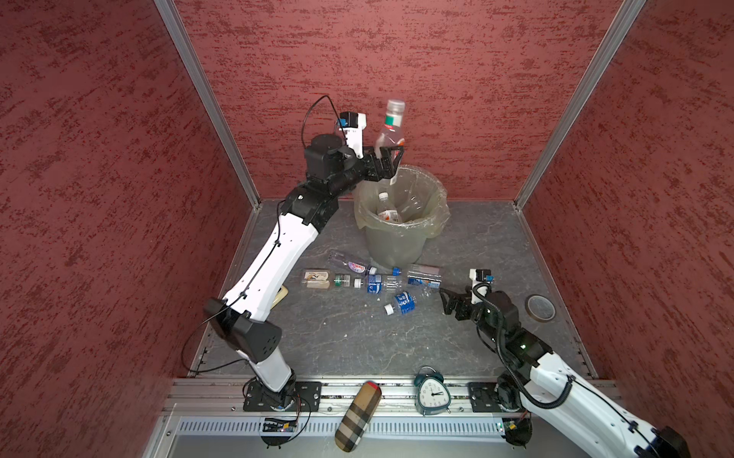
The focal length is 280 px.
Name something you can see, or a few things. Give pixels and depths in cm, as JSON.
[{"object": "red cap clear bottle", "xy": [411, 204], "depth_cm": 97.2}, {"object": "blue cap flat bottle", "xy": [430, 275], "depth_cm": 99.6}]
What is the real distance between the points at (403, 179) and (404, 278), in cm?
34.3
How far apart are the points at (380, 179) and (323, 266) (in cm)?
54.2
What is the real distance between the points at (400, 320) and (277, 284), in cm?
53.4
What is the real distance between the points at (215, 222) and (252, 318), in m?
0.683
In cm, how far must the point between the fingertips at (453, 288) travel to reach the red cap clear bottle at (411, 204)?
31.9
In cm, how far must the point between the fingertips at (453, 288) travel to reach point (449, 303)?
10.2
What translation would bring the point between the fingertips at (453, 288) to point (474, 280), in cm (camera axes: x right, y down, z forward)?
2.8, -4.3, -10.0
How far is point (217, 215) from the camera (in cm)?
98.7
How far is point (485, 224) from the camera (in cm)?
116.2
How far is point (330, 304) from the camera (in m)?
0.935
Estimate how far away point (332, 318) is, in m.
0.908
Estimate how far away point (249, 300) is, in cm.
43.8
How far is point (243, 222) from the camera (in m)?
1.207
